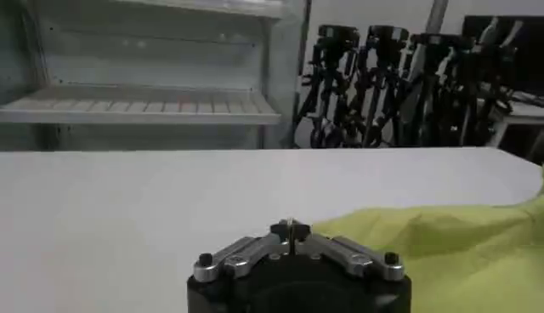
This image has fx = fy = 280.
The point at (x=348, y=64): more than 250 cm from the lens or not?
no
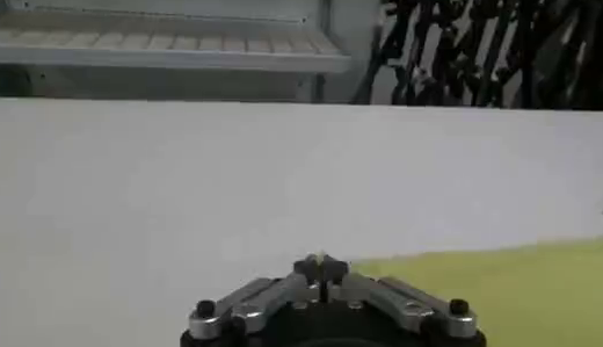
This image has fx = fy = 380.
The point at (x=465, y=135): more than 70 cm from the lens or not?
no
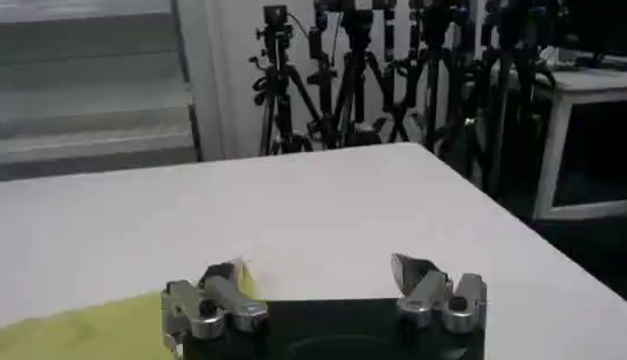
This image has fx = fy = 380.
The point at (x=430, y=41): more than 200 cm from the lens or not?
no
